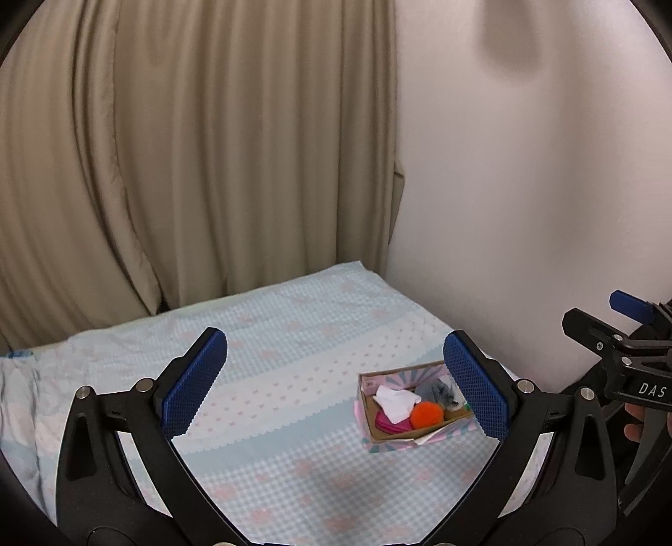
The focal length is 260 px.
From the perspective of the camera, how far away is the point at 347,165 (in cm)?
104.1

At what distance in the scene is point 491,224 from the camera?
2.419 ft

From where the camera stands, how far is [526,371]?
26.41 inches

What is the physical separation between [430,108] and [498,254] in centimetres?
58.1

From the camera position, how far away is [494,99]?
0.580 metres

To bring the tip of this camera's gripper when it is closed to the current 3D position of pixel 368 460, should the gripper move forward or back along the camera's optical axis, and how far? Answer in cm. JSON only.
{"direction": "forward", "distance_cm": 31.2}

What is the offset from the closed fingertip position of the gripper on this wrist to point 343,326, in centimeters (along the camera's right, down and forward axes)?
(2.3, 18.5, 70.5)

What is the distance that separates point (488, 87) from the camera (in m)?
0.580

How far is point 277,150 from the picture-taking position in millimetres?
849

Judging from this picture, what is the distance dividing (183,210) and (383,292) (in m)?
0.785

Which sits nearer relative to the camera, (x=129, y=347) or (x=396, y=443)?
(x=396, y=443)

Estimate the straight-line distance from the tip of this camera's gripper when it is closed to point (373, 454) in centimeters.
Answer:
52.5

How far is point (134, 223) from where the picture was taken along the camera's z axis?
2.280 ft

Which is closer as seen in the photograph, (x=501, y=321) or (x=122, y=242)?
(x=122, y=242)

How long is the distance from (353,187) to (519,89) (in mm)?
781

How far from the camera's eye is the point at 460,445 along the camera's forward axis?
1.451ft

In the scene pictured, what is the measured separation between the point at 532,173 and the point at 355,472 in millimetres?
891

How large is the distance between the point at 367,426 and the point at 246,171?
0.841 meters

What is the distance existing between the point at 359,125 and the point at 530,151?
66.5 cm

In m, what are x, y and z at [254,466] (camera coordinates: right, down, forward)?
(-0.181, 0.458, 0.417)

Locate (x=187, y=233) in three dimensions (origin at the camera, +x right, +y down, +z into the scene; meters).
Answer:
(-0.511, -0.090, 0.784)

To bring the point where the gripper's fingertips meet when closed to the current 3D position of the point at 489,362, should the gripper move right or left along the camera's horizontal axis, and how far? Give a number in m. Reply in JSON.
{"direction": "right", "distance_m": 0.059}

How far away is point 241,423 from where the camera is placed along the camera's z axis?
1.679 ft

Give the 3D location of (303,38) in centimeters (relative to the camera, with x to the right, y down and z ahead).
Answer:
(-11.7, -79.4, 67.8)

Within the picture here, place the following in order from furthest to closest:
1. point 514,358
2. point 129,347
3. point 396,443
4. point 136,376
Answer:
point 514,358
point 129,347
point 136,376
point 396,443

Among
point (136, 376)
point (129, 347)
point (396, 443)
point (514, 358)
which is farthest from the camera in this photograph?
point (514, 358)
